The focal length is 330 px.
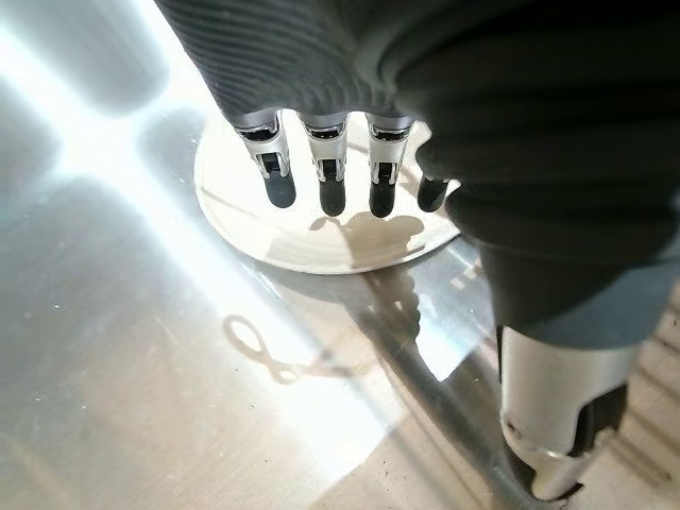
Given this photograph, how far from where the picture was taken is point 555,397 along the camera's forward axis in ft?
0.20

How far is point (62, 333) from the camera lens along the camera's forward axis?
0.656 ft

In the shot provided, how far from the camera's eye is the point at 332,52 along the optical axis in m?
0.07

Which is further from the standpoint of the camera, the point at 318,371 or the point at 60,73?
the point at 60,73

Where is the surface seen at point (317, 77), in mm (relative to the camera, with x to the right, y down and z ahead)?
(-7, -45, 76)

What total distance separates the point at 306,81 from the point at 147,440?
0.18 metres

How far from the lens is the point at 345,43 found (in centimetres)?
6.0

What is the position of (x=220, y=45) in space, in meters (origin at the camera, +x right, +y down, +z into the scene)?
(-0.027, -0.048, 0.070)

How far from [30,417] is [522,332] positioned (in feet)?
0.81

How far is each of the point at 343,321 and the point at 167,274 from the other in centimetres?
11.4

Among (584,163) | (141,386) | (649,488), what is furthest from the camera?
(141,386)

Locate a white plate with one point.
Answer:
(309,230)

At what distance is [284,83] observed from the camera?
3.14 inches

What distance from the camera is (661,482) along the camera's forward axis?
0.12m

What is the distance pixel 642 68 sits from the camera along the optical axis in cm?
4.0

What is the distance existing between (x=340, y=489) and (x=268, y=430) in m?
0.04

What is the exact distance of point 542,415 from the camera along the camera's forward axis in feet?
0.22

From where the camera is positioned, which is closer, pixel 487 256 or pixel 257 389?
pixel 487 256
